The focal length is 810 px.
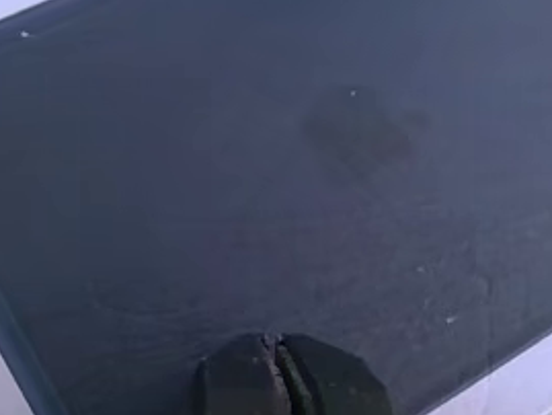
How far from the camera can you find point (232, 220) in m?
0.105

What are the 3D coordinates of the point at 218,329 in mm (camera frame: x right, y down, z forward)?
(-7, 15, 99)

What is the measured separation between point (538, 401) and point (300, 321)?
0.033 m

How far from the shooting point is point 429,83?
11.9 cm

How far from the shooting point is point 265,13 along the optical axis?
117mm

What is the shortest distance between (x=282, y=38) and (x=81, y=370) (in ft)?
0.178

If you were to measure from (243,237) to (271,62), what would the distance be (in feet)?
0.086

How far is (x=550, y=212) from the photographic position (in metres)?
0.116

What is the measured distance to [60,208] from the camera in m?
0.100

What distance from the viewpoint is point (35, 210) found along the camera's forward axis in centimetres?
9.9

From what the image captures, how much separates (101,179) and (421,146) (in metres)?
0.044

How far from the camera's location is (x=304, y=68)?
0.380 feet

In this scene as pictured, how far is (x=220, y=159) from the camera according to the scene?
0.354 feet

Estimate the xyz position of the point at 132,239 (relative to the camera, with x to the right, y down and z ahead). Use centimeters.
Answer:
(-1.8, 0.4, 10.1)

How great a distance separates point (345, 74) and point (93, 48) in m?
0.035

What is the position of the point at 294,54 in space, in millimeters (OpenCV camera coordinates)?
(2, -21, 116)

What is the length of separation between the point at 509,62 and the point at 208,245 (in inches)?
2.11

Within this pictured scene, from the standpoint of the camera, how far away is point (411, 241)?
10.9cm
